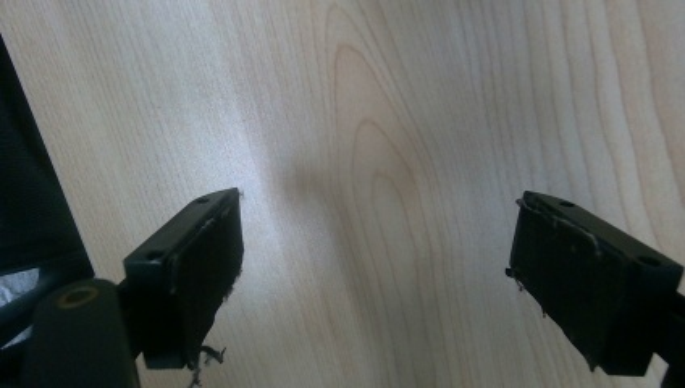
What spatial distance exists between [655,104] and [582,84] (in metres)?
0.031

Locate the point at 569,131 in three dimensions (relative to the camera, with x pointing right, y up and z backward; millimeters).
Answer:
(91, 25, -140)

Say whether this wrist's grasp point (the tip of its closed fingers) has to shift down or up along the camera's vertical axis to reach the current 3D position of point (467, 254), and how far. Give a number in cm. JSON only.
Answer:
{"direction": "down", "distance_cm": 1.9}

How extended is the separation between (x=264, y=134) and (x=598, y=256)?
0.374 ft

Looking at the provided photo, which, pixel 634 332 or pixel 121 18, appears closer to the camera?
pixel 634 332

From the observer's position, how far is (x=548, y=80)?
13.7 cm

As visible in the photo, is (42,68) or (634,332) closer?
(634,332)

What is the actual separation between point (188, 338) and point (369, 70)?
0.110 m

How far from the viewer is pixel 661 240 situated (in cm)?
14.7

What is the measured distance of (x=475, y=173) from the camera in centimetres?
14.3

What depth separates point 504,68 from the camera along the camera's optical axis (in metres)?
0.136

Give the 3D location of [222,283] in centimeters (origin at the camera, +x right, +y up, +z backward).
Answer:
(-2.9, -2.2, -8.6)

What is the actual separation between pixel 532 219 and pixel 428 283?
6.9cm

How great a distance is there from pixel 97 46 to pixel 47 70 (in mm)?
22

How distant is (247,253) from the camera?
0.147 m

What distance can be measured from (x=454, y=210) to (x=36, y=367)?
132mm

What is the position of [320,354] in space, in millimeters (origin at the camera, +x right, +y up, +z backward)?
(-9, -71, -155)

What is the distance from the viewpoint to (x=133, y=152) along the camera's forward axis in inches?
5.54

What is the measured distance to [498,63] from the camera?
0.136 metres

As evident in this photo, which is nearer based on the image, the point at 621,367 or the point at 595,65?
the point at 621,367

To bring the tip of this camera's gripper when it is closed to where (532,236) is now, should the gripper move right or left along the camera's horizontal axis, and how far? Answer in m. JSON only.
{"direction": "right", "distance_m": 0.040}

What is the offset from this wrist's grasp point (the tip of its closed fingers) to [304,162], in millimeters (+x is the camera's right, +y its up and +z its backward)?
(-24, 19, -29)

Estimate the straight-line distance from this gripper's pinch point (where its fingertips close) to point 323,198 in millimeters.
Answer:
36

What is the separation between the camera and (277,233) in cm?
14.6

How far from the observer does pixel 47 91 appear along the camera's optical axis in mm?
137
